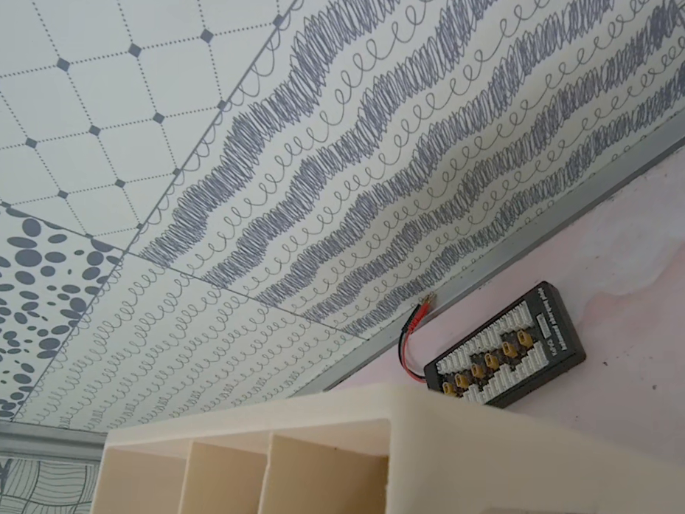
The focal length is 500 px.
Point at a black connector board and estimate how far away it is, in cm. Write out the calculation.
Pixel: (526, 345)
Opposite edges: (483, 325), (530, 392)
Span in the image = sqrt((530 - 483)^2 + (392 - 325)^2) = 82 px
Physical span ≈ 7.0 cm
Depth = focal length * physical span / span in the image = 500 * 7.0 / 82 = 42.7 cm
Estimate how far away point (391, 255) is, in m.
0.48
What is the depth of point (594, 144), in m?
0.41
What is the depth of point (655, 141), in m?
0.40
